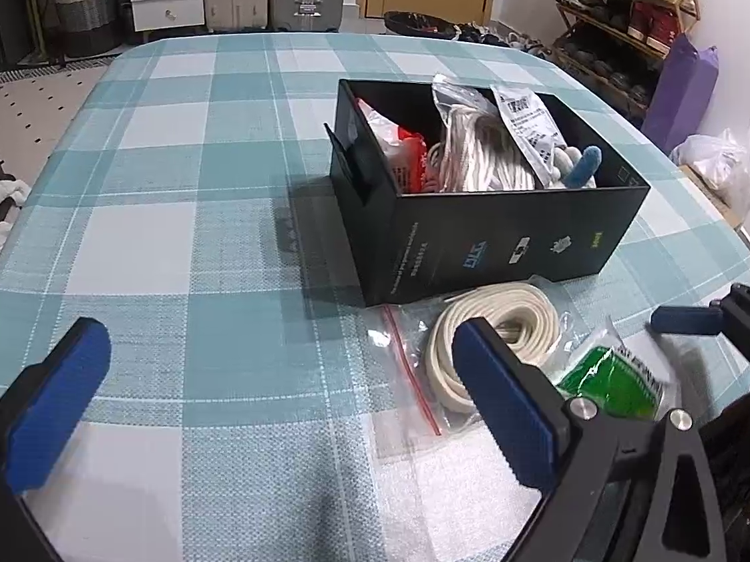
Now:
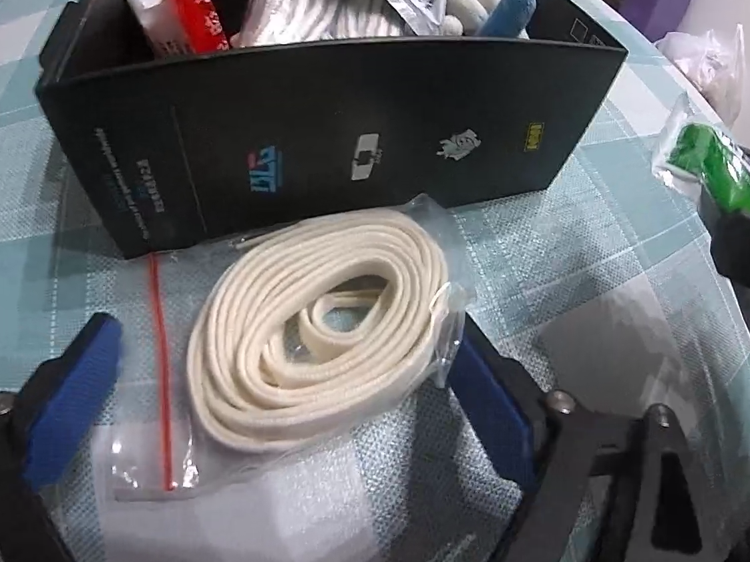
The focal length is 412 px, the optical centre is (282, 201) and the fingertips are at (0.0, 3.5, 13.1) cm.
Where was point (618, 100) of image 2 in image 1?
[644, 213]
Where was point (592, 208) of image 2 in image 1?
[626, 284]
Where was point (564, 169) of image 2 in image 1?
[609, 260]
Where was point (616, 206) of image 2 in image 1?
[641, 283]
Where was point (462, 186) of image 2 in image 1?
[557, 269]
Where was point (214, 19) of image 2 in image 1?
[425, 157]
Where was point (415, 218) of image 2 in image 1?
[536, 287]
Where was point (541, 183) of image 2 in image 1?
[597, 268]
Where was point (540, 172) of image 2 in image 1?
[597, 261]
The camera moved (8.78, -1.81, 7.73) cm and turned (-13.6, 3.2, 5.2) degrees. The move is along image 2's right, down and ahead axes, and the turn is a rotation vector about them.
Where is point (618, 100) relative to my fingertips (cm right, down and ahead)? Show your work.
Same point in image 1: (644, 213)
Lens distortion: too large to triangulate
Estimated depth ≈ 19.9 cm
Right of the camera ≈ 22.3 cm
Down from the camera ≈ -6.7 cm
From the fingertips = (right, down, depth) - fingertips = (22.3, -6.7, 19.9) - (0.0, 3.5, 13.1) = (22.3, -10.2, 6.8) cm
Between the fingers? no
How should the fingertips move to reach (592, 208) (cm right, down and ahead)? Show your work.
Same point in image 1: (626, 284)
Lens distortion: too large to triangulate
Estimated depth ≈ 14.7 cm
Right of the camera ≈ 14.0 cm
Down from the camera ≈ 0.3 cm
From the fingertips = (right, down, depth) - fingertips = (14.0, 0.3, 14.7) - (0.0, 3.5, 13.1) = (14.0, -3.2, 1.6) cm
Between the fingers? no
